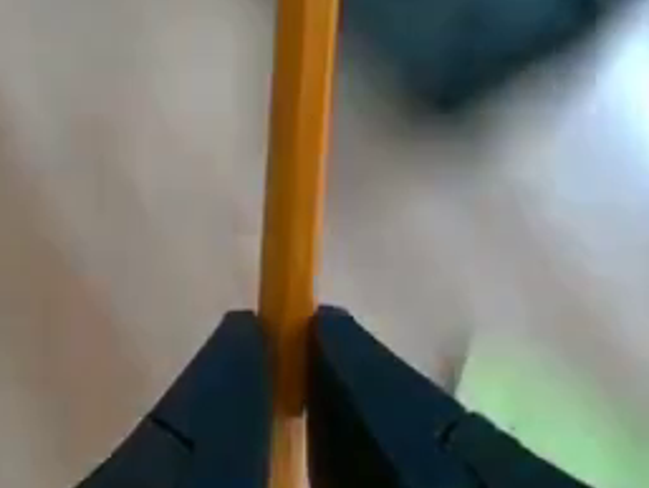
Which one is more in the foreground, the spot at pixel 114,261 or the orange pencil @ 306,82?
The orange pencil @ 306,82.
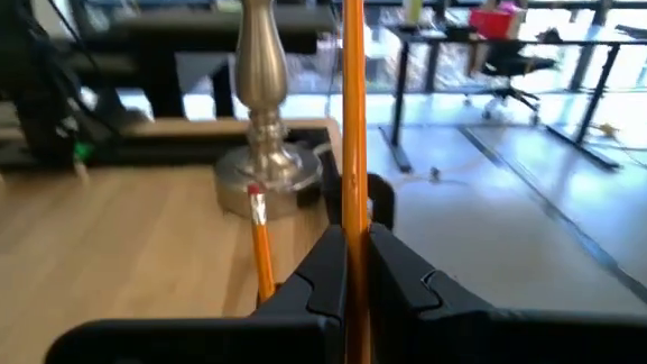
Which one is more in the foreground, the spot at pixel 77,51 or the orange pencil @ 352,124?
The orange pencil @ 352,124.
